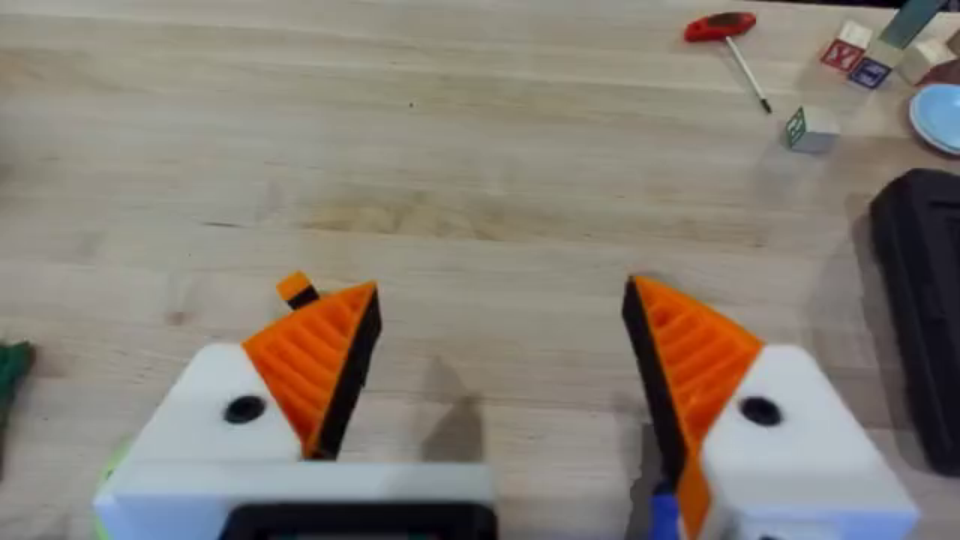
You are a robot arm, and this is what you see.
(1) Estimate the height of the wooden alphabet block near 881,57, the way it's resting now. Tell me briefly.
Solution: Its top is 3.1 cm up.
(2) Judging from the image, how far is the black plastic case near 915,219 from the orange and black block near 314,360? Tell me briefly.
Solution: Roughly 47.1 cm in a straight line.
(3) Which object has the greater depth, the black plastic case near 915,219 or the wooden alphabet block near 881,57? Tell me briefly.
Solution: The wooden alphabet block, by depth.
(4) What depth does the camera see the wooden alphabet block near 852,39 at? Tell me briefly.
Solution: The camera is 53.9 cm from the wooden alphabet block near 852,39.
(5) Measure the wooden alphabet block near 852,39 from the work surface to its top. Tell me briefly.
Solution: Its top is 3.0 cm up.
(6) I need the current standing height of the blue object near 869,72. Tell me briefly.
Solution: It's 2.4 cm tall.
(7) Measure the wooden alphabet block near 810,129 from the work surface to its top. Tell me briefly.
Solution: It's 3.1 cm tall.
